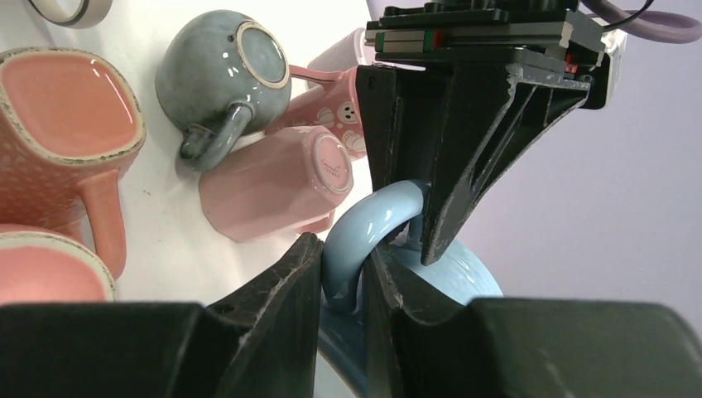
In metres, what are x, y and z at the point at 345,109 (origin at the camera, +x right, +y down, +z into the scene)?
(-0.002, -0.078, 0.322)

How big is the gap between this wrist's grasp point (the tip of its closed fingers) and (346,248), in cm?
3.2

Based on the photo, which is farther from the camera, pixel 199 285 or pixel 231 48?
pixel 199 285

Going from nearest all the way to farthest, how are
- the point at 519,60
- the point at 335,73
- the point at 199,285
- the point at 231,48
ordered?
the point at 519,60 → the point at 231,48 → the point at 199,285 → the point at 335,73

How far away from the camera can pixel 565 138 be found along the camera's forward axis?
55.7 centimetres

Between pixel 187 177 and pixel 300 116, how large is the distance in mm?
122

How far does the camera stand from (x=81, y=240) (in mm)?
218

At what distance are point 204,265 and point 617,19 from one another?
0.307m

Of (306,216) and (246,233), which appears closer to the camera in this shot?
(306,216)

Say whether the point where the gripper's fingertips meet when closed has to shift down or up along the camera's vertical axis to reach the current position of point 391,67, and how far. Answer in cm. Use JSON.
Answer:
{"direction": "up", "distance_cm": 7.2}

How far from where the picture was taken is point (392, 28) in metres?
0.141

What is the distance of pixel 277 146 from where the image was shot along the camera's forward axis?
260 millimetres

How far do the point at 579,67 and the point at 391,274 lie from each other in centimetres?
15.2

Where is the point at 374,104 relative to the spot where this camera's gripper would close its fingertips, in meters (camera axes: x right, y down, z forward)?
(0.014, -0.058, 0.004)

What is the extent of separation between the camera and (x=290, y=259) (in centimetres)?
10.9

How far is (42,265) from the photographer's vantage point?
12.3cm

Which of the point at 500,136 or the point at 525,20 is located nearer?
the point at 525,20

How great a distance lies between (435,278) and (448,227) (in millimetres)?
22

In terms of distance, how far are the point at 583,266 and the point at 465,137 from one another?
56.6 centimetres

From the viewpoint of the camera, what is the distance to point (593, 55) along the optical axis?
0.161m

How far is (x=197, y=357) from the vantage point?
0.101ft

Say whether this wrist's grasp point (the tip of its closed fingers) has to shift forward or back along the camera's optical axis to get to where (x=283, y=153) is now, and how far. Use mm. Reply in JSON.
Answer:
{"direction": "forward", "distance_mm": 105}

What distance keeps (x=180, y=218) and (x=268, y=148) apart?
0.298 ft

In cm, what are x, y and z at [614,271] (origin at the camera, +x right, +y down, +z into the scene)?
(40.9, 11.4, 54.3)

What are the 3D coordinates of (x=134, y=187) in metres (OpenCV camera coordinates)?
(-0.154, -0.007, 0.256)

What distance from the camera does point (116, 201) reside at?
0.544 ft

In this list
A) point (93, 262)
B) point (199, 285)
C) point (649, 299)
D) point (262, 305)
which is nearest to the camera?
point (262, 305)
